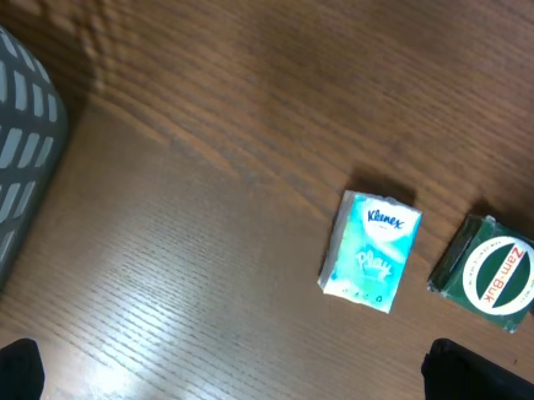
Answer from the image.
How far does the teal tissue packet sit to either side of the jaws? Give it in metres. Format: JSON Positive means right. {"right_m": 0.102}
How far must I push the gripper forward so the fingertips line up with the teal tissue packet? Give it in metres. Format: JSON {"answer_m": 0.175}
